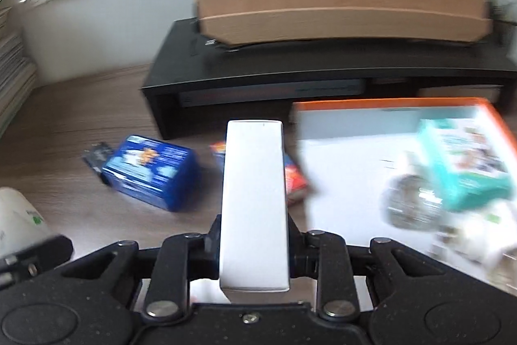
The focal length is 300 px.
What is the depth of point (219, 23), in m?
0.314
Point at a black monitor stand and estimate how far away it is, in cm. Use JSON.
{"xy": [330, 75], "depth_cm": 29.5}
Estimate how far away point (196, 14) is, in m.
0.323
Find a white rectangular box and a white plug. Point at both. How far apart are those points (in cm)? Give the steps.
White rectangular box: at (253, 204), depth ~ 10.6 cm
White plug: at (496, 237), depth ~ 16.8 cm
Difference across the image ~ 19.5 cm
Depth difference = 16.8 - 10.6 = 6.2 cm
Straight-line distance = sqrt(difference across the image**2 + depth difference**2) = sqrt(19.5**2 + 6.2**2) = 20.5 cm
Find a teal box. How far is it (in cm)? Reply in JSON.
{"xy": [464, 163], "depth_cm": 23.6}
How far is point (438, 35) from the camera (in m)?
0.309
